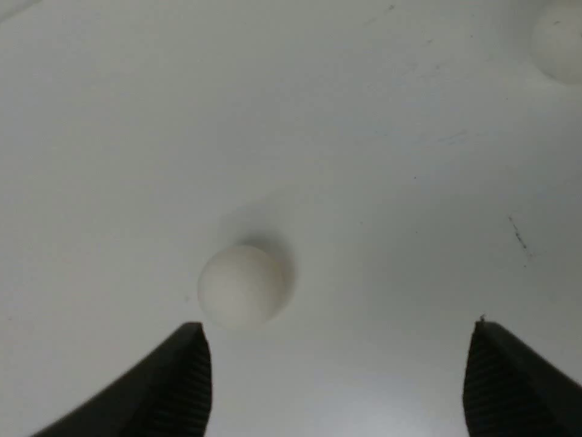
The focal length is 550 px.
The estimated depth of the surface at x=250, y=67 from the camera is 31.2 centimeters.
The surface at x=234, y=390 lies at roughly 26.8 centimeters from the camera.
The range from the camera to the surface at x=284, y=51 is 30.8 centimeters.
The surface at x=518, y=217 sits 24.9 centimeters from the camera.
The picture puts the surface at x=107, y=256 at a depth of 30.7 centimeters.
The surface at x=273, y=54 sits 31.0 centimeters from the camera.
